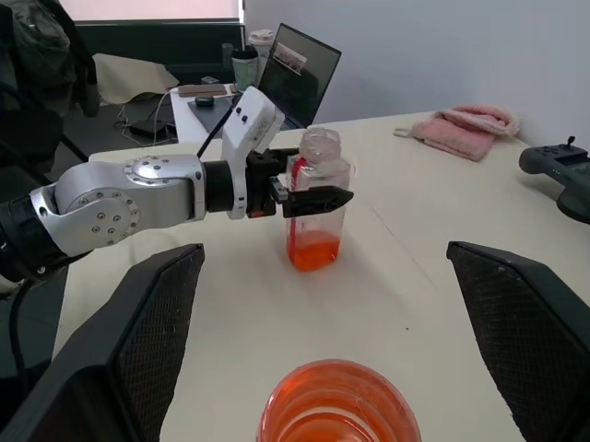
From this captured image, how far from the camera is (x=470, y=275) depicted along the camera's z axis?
92 millimetres

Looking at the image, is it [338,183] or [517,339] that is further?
[338,183]

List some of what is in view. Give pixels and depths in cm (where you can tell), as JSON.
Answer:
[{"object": "bottle", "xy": [318, 235], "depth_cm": 37.8}, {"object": "glass", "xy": [336, 405]}]

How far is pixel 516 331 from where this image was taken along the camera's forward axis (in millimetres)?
73

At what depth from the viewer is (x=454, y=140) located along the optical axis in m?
0.63

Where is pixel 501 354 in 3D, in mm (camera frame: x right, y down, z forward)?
(46, 29, 78)

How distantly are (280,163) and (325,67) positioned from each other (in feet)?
2.28

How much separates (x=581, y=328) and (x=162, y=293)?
0.08 meters

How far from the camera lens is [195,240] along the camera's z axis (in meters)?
0.42

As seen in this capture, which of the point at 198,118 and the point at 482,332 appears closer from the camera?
the point at 482,332

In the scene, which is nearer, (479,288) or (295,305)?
(479,288)

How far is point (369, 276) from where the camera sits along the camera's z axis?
398 mm

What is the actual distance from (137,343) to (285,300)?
12.24 inches

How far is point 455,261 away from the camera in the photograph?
0.334 feet

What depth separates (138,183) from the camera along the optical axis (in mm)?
283

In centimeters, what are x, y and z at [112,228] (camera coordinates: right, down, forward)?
(-13.9, 0.6, 28.5)

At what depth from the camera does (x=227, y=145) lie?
12.37 inches
